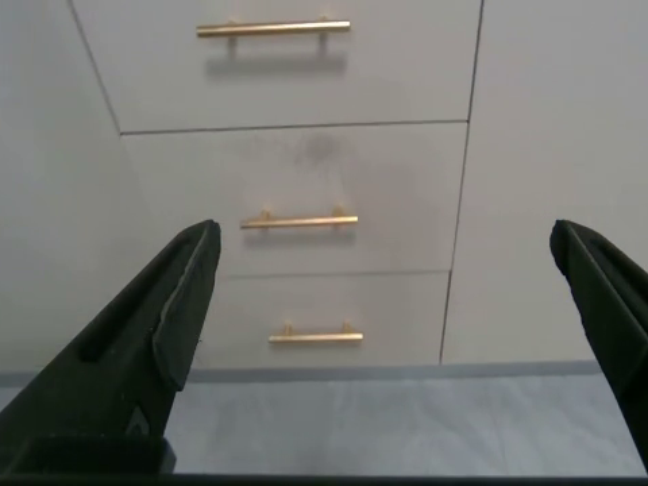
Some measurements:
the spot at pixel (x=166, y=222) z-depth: 23.9 in.
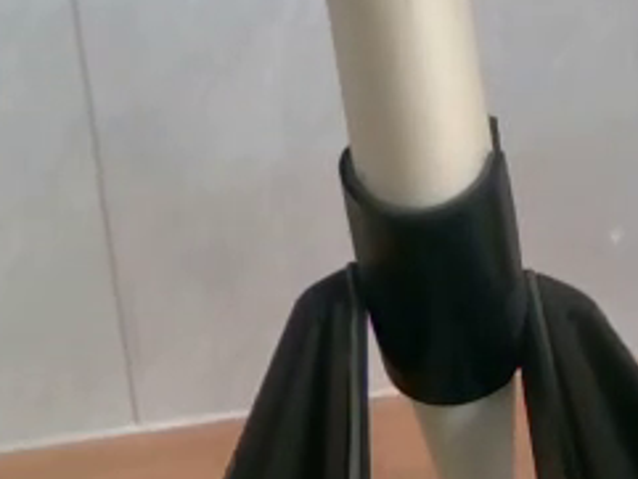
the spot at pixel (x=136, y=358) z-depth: 28.1 in.
